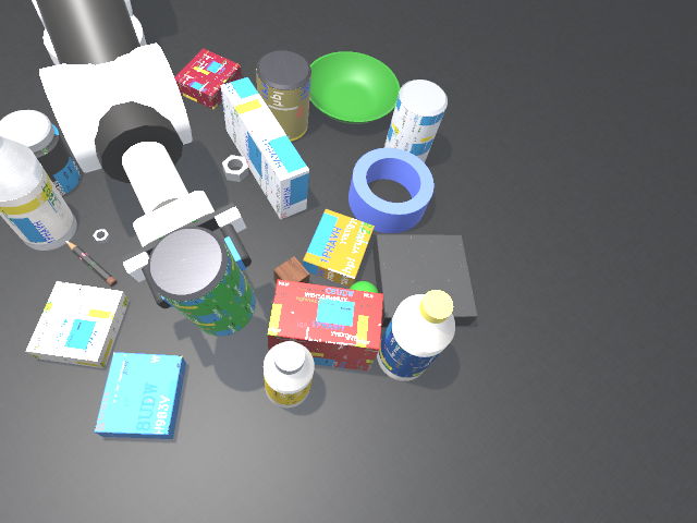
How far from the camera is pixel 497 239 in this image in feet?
2.362

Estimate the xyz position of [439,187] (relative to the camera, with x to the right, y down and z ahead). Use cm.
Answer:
(13.6, -11.0, 75.1)

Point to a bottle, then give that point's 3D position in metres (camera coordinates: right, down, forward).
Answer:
(416,335), at (0.068, 0.073, 0.501)

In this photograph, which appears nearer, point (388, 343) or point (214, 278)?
point (214, 278)

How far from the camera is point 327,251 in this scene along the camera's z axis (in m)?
0.645

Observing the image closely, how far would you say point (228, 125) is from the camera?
731 mm

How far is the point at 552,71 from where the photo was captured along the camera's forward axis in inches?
35.75

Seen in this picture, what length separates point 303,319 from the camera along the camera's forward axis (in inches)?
21.17

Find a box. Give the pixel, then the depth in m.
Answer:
[338,247], 0.649 m

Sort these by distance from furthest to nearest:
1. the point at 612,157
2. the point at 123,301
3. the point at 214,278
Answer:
the point at 612,157
the point at 123,301
the point at 214,278

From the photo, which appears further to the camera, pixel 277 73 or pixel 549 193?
pixel 549 193

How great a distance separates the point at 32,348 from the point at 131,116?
273mm

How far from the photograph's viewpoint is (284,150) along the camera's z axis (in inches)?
25.02

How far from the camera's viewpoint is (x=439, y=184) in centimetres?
75.4

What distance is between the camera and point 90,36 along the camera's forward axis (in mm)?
497

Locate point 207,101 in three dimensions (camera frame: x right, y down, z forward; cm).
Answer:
(-21.3, -24.1, 76.0)

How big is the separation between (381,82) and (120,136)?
0.462 m

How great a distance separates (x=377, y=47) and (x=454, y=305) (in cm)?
50.7

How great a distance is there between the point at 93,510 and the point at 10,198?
0.333 meters
